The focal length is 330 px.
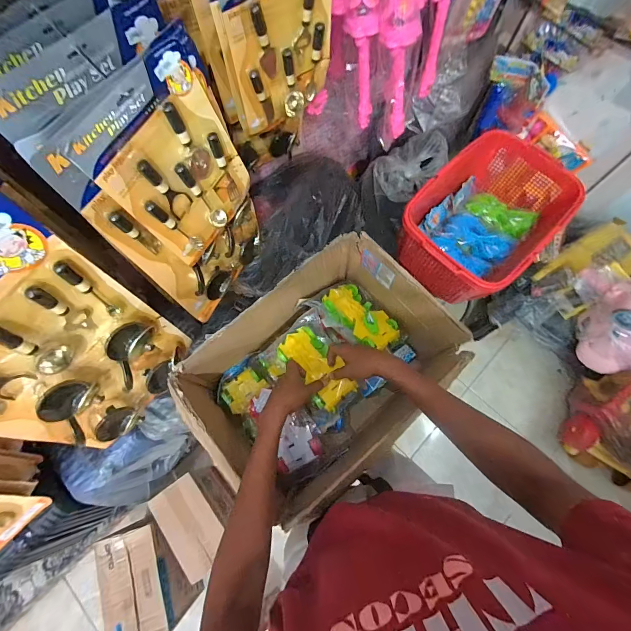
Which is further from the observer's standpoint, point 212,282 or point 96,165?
point 212,282

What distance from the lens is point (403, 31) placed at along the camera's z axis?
630mm

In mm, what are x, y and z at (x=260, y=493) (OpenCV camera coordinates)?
(-72, 233, 430)

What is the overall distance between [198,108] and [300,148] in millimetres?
735

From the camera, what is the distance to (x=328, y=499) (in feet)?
1.58

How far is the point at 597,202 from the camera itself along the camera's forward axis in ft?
4.53

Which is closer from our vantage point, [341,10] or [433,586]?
[433,586]

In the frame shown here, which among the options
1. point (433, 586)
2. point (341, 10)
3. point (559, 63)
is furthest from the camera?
point (559, 63)

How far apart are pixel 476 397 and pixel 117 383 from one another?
129.6cm

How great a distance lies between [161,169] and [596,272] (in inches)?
47.36

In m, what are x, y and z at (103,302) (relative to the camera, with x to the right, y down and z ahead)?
(-0.338, -0.021, 0.523)

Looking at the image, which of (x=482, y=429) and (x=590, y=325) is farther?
(x=590, y=325)

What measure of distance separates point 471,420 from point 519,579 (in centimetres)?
22.4

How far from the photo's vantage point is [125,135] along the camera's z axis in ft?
1.42

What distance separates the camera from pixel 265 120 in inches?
26.09

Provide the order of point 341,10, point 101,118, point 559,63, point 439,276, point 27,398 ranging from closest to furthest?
point 101,118 < point 27,398 < point 341,10 < point 439,276 < point 559,63

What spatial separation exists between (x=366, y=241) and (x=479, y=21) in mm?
763

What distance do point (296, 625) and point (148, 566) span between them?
928 millimetres

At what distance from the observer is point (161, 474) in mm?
1083

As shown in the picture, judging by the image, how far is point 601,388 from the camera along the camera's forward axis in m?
1.22

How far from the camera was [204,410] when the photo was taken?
0.64 m

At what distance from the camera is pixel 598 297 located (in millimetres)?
1011

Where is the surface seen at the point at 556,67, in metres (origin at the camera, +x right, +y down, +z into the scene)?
(0.750, -0.770, 1.022)
